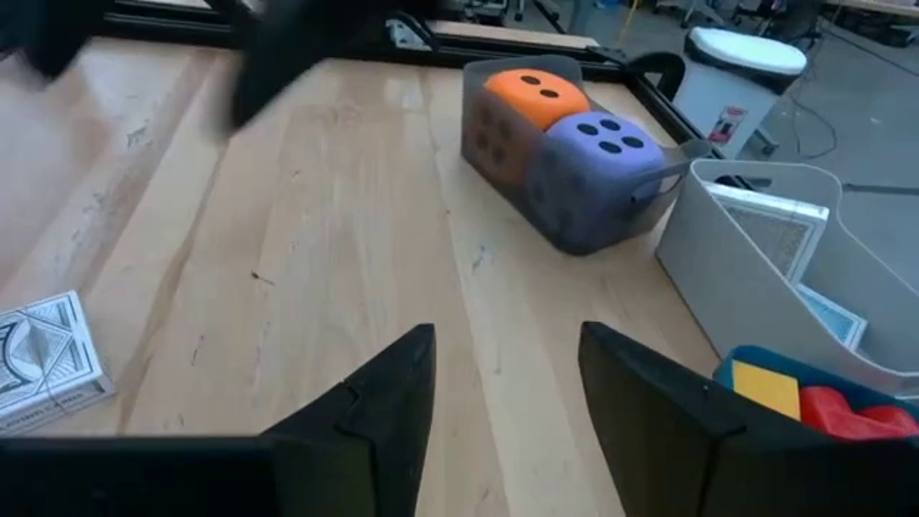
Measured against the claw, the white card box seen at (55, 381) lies left.
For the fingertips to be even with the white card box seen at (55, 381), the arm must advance 9 centimetres.
